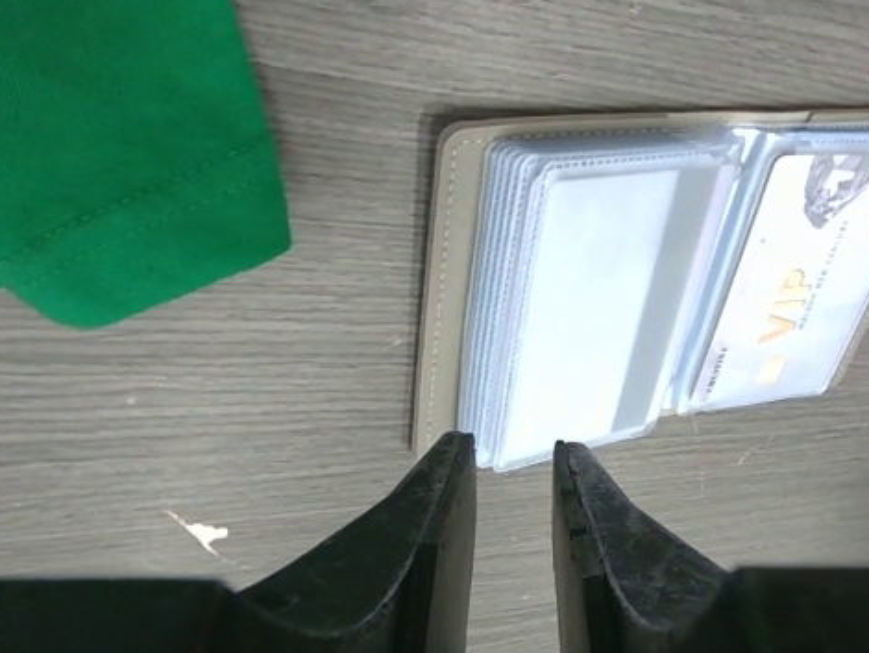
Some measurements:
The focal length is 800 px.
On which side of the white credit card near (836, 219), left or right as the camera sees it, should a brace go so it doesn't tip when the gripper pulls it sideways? left
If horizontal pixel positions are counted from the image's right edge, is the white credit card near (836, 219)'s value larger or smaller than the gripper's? smaller
